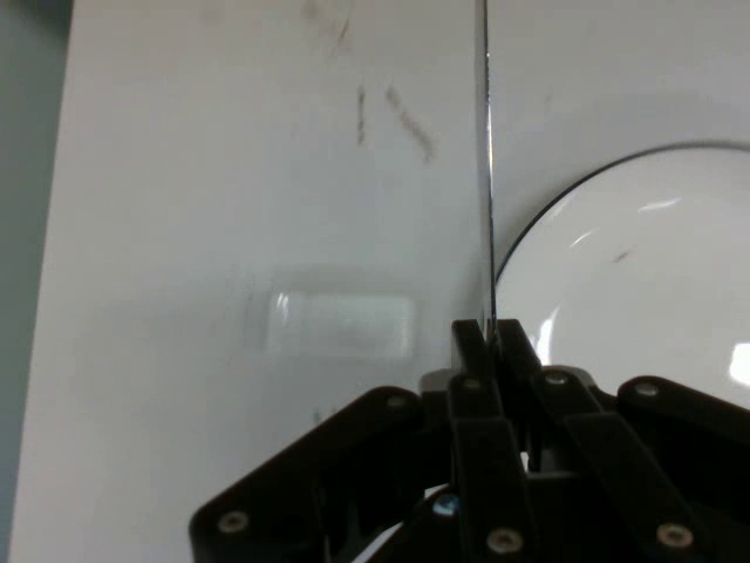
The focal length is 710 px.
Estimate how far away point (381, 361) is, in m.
0.358
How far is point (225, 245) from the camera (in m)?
0.384
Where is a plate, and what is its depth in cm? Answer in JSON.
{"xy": [633, 269], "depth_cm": 33.0}
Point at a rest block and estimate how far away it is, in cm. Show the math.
Location: (340, 323)
Opposite edges: (268, 322), (414, 329)
Apparent span = √((414 − 268)² + (329 − 322)²) = 146 px
Physical span ≈ 7.8 cm
Distance = focal length × physical span ÷ apparent span = 710 × 7.8 ÷ 146 = 37.9 cm
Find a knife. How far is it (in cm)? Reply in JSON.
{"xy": [483, 154], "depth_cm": 35.8}
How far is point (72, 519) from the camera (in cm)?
38.8
